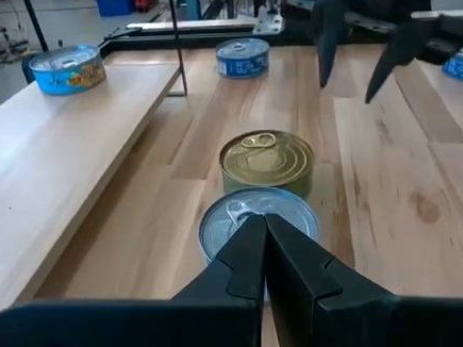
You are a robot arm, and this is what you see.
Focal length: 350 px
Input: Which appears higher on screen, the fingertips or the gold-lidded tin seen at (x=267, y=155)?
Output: The gold-lidded tin seen at (x=267, y=155) is higher in the image.
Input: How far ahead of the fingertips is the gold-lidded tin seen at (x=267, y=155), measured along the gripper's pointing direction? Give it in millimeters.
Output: Close to 196 mm.
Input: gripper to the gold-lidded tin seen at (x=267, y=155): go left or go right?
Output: Right, that's it.
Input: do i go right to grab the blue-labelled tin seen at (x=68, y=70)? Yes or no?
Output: No
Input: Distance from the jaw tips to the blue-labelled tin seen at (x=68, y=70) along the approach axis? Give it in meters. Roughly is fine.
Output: Roughly 0.33 m ahead of the tips.
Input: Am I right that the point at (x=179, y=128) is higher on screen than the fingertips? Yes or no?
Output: Yes.
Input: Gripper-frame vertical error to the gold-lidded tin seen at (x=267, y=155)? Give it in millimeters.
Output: Move 36 mm down.
